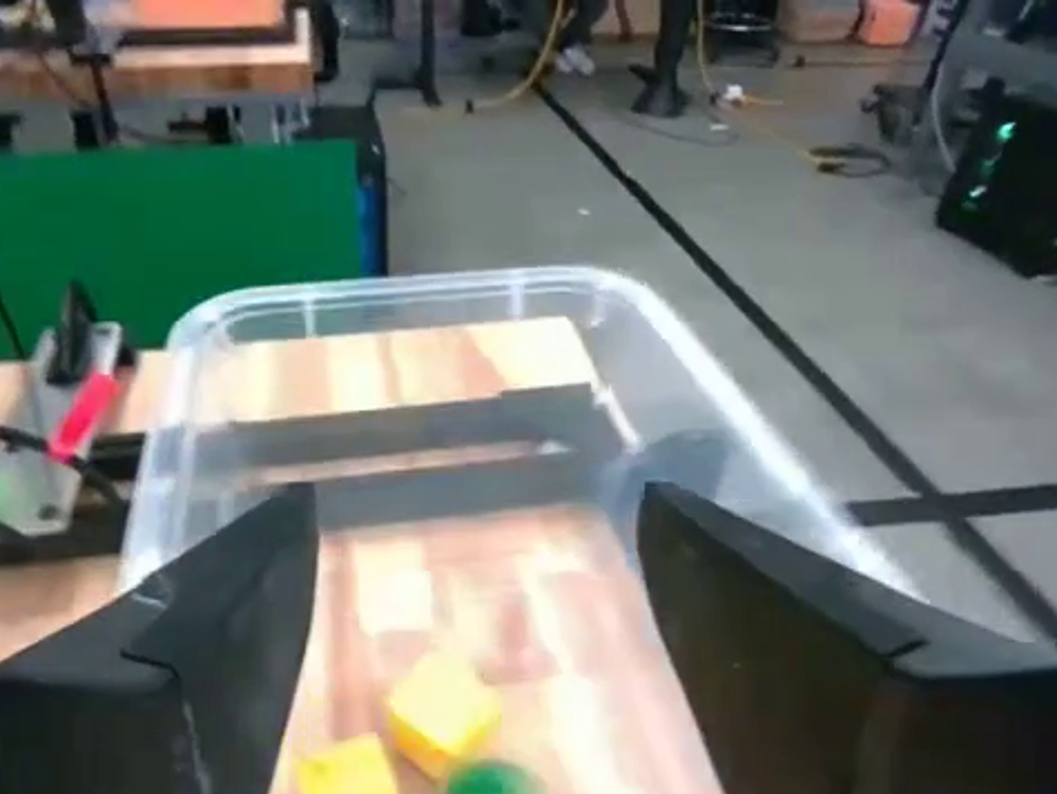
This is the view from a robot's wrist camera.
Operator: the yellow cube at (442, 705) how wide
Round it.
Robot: 4cm
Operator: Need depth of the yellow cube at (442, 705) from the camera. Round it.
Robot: 27cm
